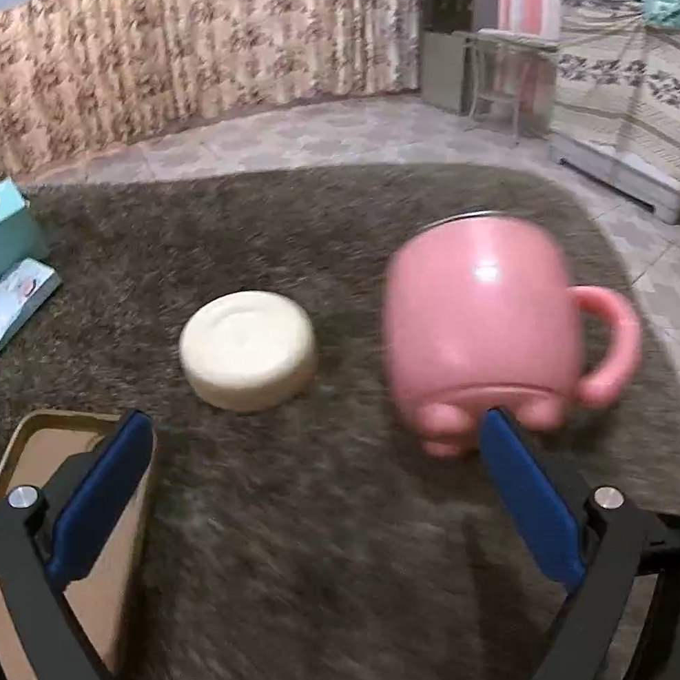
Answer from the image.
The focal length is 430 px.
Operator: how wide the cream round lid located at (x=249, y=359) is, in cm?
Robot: 6.0 centimetres
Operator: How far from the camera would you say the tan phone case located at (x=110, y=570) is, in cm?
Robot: 11.4 centimetres
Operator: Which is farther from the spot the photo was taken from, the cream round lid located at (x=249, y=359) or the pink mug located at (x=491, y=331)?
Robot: The cream round lid
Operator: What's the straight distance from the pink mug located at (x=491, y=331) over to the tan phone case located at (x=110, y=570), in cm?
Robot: 15.6 centimetres
